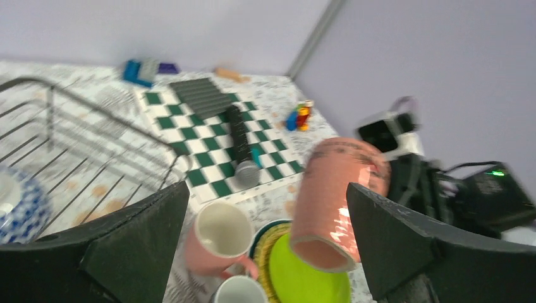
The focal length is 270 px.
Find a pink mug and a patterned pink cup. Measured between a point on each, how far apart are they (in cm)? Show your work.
Pink mug: pixel (220, 236), depth ≈ 41.8 cm
Patterned pink cup: pixel (347, 161), depth ≈ 20.1 cm
Difference across the image ≈ 18.0 cm
Depth difference = 41.8 − 20.1 = 21.7 cm
Total distance = √(difference across the image² + depth difference²) = √(18.0² + 21.7²) = 28.2 cm
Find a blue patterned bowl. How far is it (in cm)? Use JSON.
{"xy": [24, 205], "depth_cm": 30.4}
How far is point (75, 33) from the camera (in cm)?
52.5
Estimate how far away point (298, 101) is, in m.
0.920
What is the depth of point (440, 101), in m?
0.701
